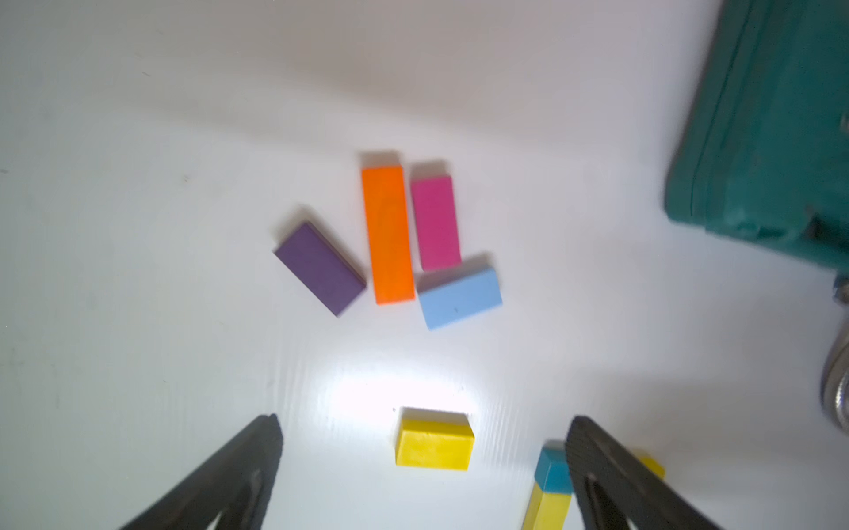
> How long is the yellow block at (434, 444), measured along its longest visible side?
approx. 6.1 cm
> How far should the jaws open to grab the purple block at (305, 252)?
approx. 3.0 cm
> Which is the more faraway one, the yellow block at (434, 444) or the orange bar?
the yellow block
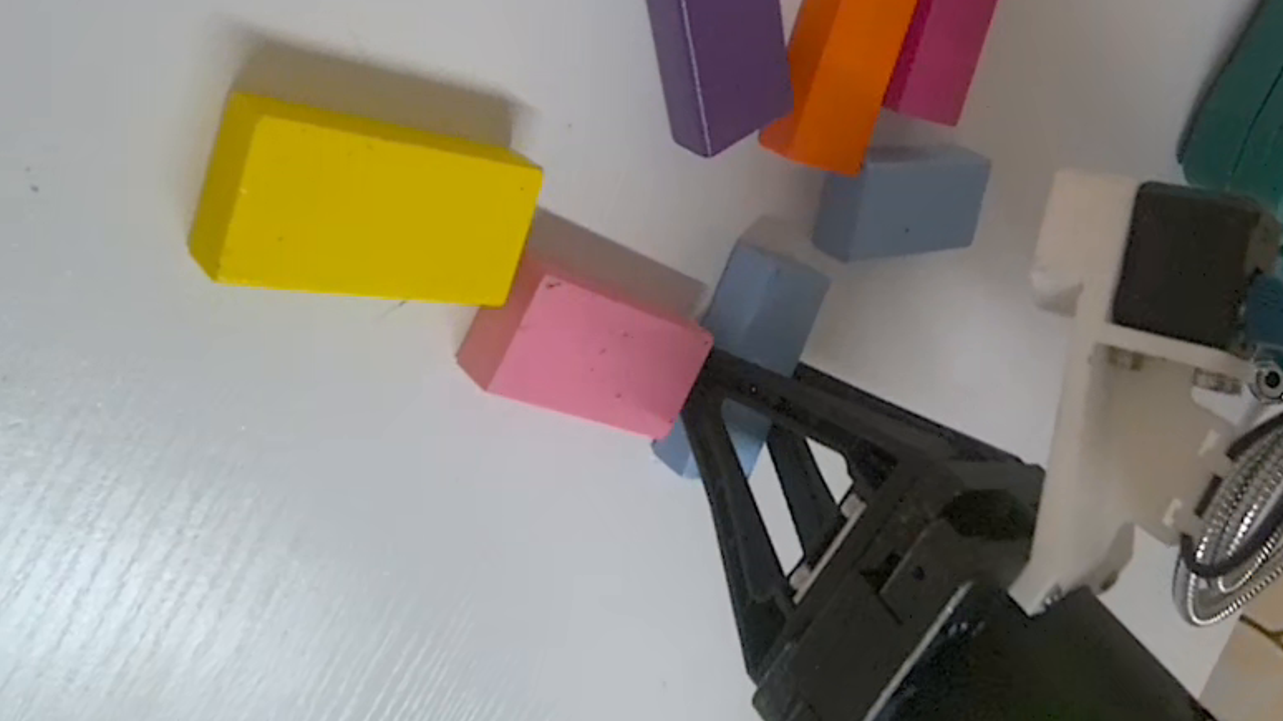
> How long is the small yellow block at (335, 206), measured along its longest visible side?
approx. 6.1 cm
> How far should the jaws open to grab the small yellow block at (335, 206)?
approx. 3.1 cm
